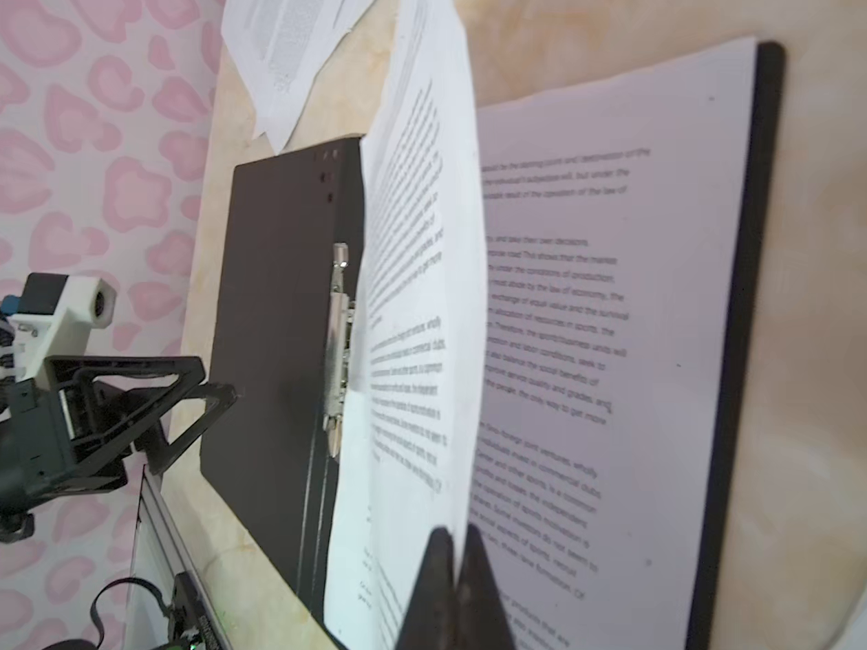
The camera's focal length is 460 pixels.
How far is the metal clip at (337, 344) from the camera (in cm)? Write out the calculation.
Physical span ≈ 13.0 cm
Endpoints: (329, 453), (346, 245)
Span in the image = √((346 − 329)² + (453 − 245)²) = 209 px
Depth = focal length × physical span / span in the image = 460 × 13.0 / 209 = 28.6 cm
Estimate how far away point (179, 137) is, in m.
0.623
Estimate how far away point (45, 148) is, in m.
0.536
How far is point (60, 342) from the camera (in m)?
0.315
